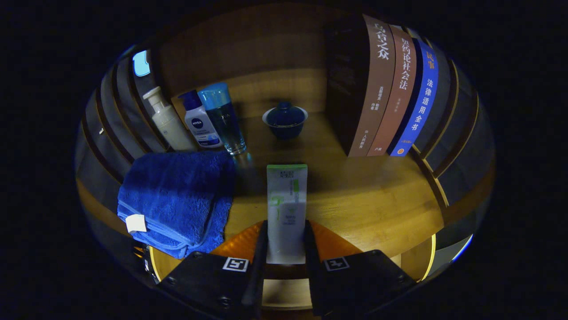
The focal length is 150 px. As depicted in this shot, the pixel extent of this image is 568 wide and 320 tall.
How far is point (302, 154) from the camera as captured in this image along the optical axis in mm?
229

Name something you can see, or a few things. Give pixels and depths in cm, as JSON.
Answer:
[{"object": "tube", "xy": [286, 209], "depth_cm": 11.8}, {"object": "towel", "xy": [177, 200], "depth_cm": 11.7}, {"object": "wooden table", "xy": [355, 200], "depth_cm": 16.8}]

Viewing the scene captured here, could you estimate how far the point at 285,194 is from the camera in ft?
0.392

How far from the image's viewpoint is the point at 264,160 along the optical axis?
228 millimetres

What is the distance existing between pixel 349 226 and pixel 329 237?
6.6 centimetres

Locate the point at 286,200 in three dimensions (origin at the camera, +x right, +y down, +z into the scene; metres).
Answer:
(-0.001, 0.033, 0.119)

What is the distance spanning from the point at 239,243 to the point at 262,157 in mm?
165

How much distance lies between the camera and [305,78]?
24.1 centimetres

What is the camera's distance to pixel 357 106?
0.154 m

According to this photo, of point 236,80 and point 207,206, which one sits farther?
point 236,80

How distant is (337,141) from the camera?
0.801 feet

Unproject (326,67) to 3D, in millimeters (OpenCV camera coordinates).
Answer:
(78, -224, 216)

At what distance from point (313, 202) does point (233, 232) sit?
0.354 feet

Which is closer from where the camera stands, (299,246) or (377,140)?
(299,246)

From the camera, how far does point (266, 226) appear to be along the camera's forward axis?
0.127 m

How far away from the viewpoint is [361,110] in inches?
5.76

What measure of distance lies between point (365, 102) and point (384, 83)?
0.127 ft

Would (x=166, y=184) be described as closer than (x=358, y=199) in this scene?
Yes
